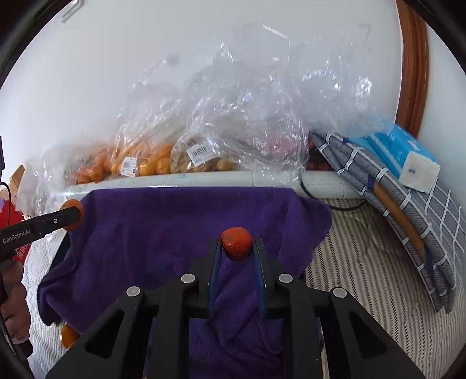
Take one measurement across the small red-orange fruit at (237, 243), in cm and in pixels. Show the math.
Physical size ≈ 2.2 cm
Endpoints: (232, 227), (243, 258)
Size in pixels = sqrt((243 - 232)^2 + (258 - 227)^2) = 33 px
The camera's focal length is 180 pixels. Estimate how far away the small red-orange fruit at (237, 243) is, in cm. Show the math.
Distance = focal length * physical size / size in pixels = 180 * 2.2 / 33 = 12.0 cm
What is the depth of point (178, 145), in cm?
27.8
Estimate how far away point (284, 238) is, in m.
0.165
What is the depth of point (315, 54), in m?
0.123
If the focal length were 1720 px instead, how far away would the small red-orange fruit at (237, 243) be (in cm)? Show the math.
Distance = focal length * physical size / size in pixels = 1720 * 2.2 / 33 = 114.7 cm
